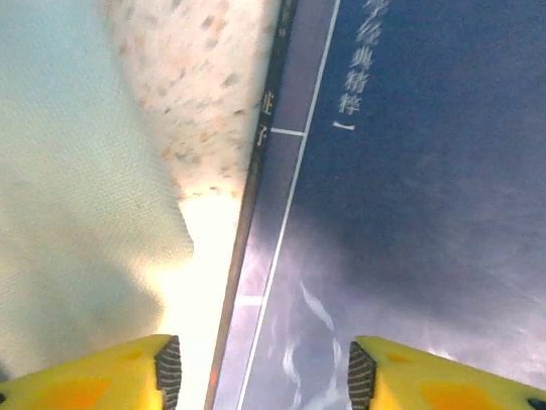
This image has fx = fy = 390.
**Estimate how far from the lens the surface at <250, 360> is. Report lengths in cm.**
Approx. 13 cm.

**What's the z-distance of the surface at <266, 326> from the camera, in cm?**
Approx. 12 cm.

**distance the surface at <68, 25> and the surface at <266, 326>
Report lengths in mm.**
Approx. 94 mm.

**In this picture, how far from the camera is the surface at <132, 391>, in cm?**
Approx. 7 cm.

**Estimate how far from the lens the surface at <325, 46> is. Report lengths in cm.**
Approx. 9 cm.

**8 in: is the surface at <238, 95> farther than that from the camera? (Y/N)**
N.

